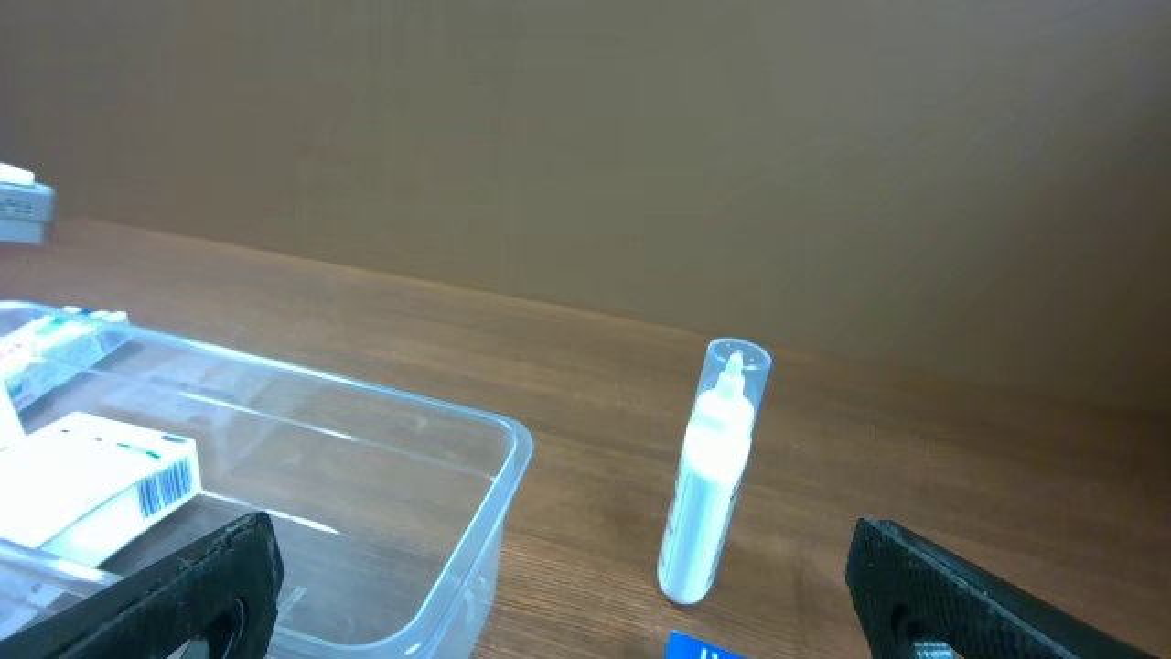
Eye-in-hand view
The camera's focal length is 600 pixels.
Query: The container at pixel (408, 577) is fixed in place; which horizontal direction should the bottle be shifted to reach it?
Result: Left.
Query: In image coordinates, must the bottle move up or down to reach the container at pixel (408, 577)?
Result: Down.
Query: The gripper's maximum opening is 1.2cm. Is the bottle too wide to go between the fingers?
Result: Yes.
